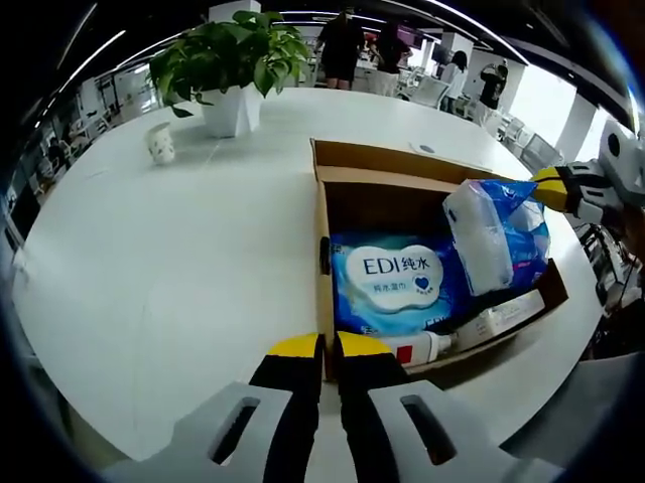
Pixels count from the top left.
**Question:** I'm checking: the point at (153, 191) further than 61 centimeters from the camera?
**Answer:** No.

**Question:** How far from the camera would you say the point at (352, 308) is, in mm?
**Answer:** Maybe 172 millimeters.

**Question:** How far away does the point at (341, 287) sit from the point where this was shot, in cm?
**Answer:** Roughly 17.7 centimeters from the viewpoint.

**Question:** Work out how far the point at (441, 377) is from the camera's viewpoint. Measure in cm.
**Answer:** Maybe 15.9 centimeters.

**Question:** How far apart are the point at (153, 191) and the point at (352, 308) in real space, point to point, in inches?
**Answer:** Best guess: 15.8 inches.

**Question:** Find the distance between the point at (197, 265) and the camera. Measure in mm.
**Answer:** Looks like 216 millimeters.

